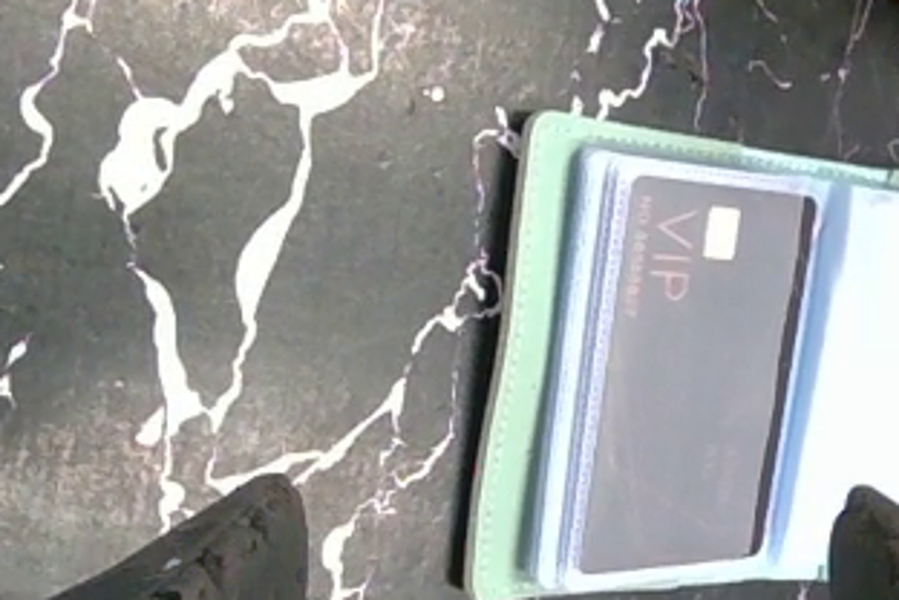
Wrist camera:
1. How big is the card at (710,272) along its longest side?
3.4 inches
